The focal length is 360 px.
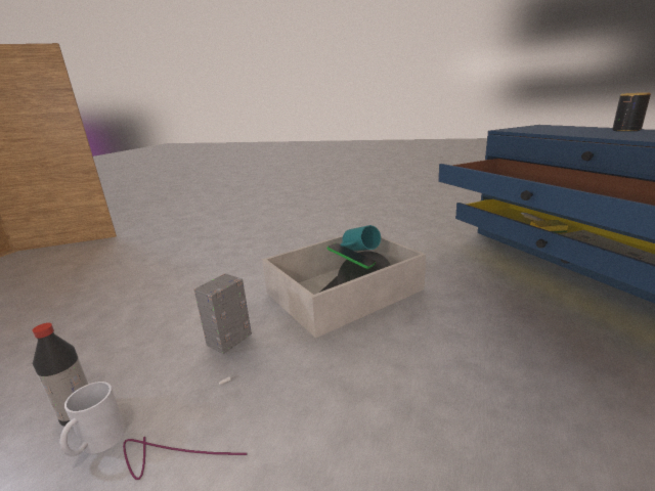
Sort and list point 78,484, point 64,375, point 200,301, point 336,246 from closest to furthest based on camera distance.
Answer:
point 78,484, point 64,375, point 200,301, point 336,246

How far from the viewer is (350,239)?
1.167 meters

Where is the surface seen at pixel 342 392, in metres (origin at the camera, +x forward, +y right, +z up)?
(0.758, 0.031, -0.307)

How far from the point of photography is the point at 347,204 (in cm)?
207.7

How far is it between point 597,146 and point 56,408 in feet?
4.792

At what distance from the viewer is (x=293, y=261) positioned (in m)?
1.178

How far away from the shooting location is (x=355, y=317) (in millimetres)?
995

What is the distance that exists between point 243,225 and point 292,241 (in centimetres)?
37.9

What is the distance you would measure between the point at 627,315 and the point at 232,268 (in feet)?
3.987

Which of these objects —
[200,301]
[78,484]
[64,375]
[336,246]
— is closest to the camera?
[78,484]

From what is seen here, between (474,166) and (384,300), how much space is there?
0.697m

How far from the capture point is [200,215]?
80.36 inches

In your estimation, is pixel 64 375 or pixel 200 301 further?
pixel 200 301

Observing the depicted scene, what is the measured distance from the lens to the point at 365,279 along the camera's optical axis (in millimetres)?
975

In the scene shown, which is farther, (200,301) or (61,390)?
(200,301)

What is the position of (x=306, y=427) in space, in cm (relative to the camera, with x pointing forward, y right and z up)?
(68.3, -4.0, -34.3)

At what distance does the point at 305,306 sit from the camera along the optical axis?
36.87 inches

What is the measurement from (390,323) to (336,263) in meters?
0.369

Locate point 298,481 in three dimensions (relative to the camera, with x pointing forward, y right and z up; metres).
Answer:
(0.587, -0.047, -0.382)

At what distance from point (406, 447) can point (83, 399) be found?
0.601 meters

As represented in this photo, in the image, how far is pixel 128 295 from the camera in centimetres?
121.1

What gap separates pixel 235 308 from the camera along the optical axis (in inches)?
35.50

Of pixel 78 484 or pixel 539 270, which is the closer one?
pixel 78 484
